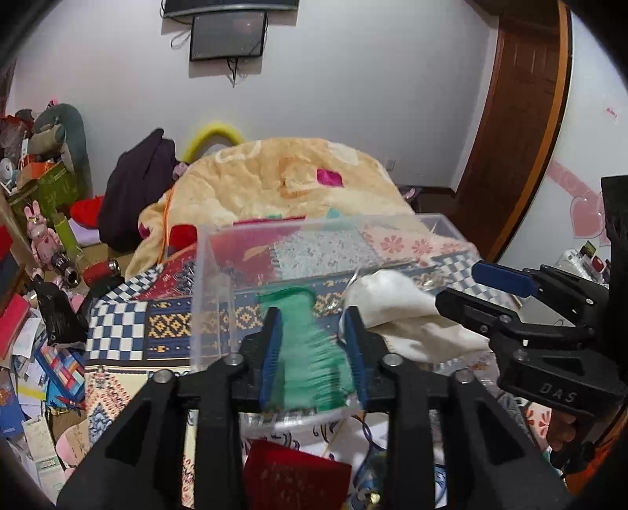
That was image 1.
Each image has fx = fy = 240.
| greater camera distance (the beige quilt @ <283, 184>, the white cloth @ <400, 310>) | the beige quilt |
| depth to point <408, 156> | 1.75 meters |
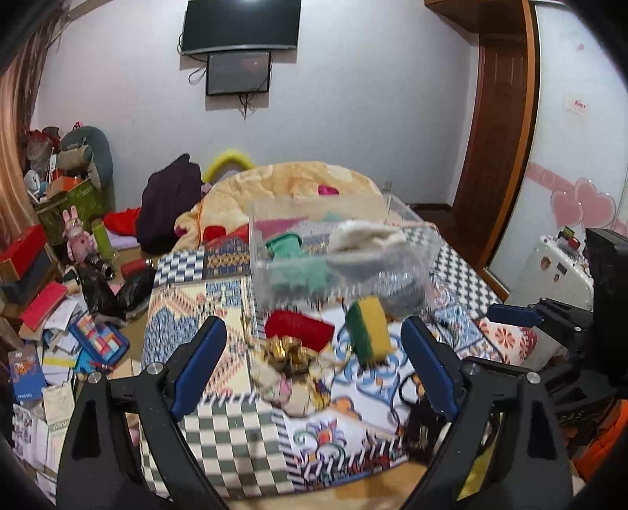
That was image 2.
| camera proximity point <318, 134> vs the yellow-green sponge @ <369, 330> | the yellow-green sponge @ <369, 330> |
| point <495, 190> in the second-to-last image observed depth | 1.58 meters |
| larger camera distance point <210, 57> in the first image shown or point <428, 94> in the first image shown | point <428, 94> in the first image shown |
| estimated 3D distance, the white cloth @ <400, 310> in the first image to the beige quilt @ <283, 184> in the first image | 0.56 meters |
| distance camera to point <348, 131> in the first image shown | 1.47 meters |
